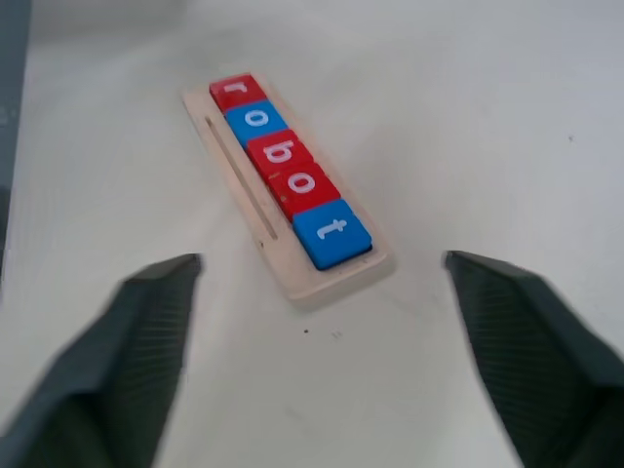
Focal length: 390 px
### So how far away from us is the tray at column 292, row 277 in this picture? (Unit: mm)
Don't guess: give "unknown" if it isn't shown.
188

